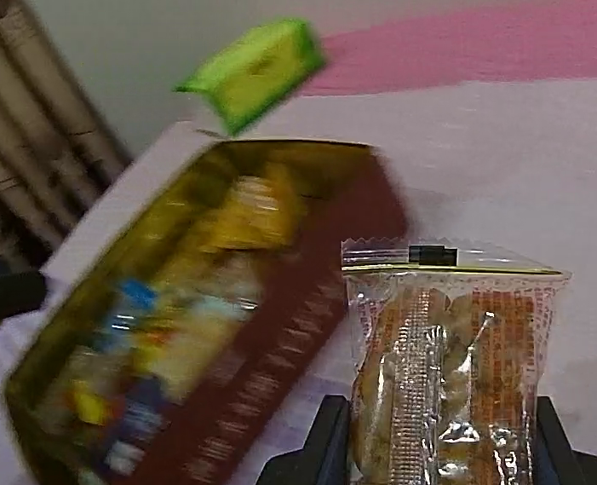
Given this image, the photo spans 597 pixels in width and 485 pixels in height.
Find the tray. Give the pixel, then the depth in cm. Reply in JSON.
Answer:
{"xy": [303, 312], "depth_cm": 23.0}

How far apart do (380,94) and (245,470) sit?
310 mm

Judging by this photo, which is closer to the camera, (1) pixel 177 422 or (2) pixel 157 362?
(1) pixel 177 422

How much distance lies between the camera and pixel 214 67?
50.1 cm

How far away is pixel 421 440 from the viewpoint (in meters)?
0.096

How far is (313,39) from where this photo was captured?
0.512m

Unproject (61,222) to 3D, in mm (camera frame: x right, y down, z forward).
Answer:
(-525, -50, 1069)

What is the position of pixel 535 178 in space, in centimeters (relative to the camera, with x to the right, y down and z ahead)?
(12.2, -3.5, 25.3)

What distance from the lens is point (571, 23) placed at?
0.359 metres

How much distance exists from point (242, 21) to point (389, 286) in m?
0.636

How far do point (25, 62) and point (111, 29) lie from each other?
27.6cm

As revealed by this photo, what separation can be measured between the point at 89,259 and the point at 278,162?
0.259 meters

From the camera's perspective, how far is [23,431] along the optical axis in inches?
10.69

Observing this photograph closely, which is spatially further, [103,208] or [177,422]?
[103,208]

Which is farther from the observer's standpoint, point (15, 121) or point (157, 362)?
point (15, 121)

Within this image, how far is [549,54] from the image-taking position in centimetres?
33.6

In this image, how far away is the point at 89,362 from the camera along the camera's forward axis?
0.977 ft

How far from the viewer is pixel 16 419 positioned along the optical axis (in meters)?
0.280
